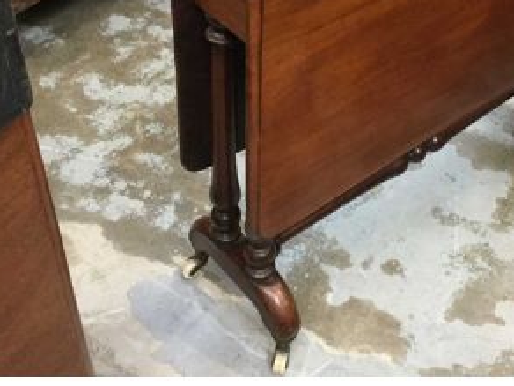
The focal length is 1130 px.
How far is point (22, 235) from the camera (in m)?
1.446
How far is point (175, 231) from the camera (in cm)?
220.4
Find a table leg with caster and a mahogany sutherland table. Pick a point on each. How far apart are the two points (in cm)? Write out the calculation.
Table leg with caster: pixel (227, 217), depth ≈ 200.7 cm
Mahogany sutherland table: pixel (388, 18), depth ≈ 176.1 cm
Difference in the image plane ≈ 44.4 cm
Depth difference = 200.7 - 176.1 = 24.6 cm
Straight-line distance = sqrt(difference in the image plane^2 + depth difference^2) = sqrt(44.4^2 + 24.6^2) = 50.8 cm
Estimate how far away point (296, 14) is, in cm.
163.2
